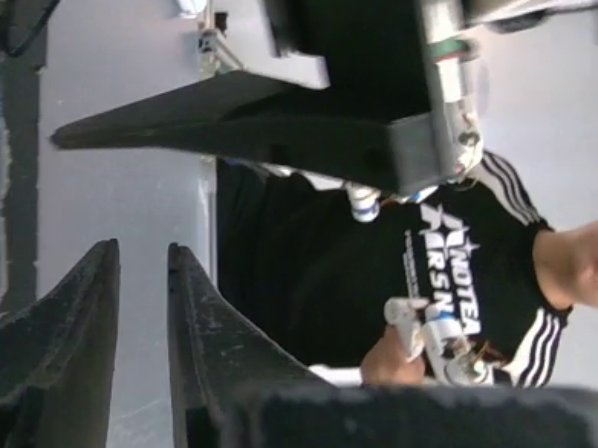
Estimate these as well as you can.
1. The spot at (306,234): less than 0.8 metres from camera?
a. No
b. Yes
a
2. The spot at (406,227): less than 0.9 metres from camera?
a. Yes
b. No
b
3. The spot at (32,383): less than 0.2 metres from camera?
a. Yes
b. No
a
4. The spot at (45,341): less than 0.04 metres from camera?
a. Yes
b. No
b
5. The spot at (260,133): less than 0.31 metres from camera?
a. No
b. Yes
b
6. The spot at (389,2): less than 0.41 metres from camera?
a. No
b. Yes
b
